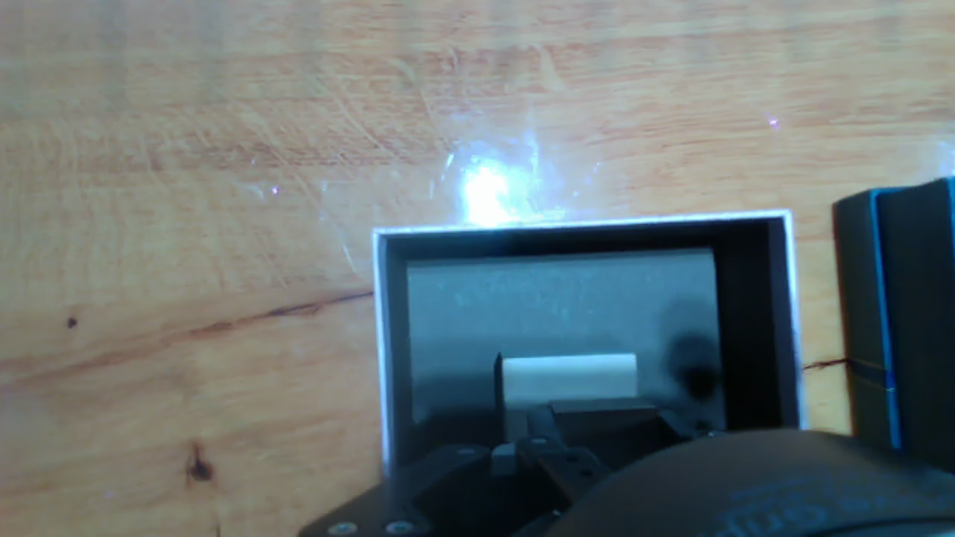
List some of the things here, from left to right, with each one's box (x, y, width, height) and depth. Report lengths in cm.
- open black box: [373, 210, 434, 266], 29.9 cm
- dark blue box: [834, 179, 121, 292], 27.3 cm

